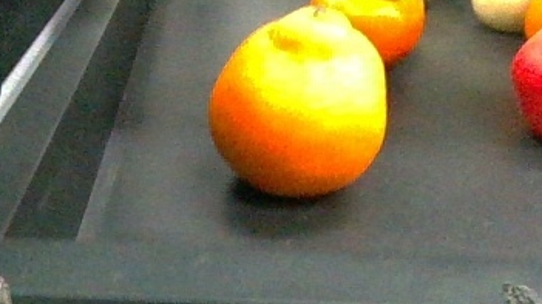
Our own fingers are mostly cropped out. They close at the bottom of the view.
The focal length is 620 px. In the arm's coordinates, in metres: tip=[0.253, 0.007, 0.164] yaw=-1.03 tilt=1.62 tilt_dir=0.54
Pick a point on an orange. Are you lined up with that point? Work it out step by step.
Orange: at (301, 101)
Spot straight below the gripper: below the image
Offset right in the image ≈ 0.039 m
Offset up in the image ≈ 0.175 m
Image right, in the arm's axes = (cos(yaw), sin(yaw)) = (cos(-1.03), sin(-1.03)) = (0.515, -0.857)
Image up, in the arm's axes = (-sin(yaw), cos(yaw)) = (0.857, 0.515)
Move = offset right · image right + offset up · image up = 0.039 · (0.515, -0.857) + 0.175 · (0.857, 0.515) = (0.170, 0.057) m
Goal = tip + move = (0.253, 0.007) + (0.170, 0.057) = (0.423, 0.064) m
Length of the move = √(0.170² + 0.057²) = 0.179 m
Lined up (within 0.02 m)? 0.179 ≥ 0.02, so no
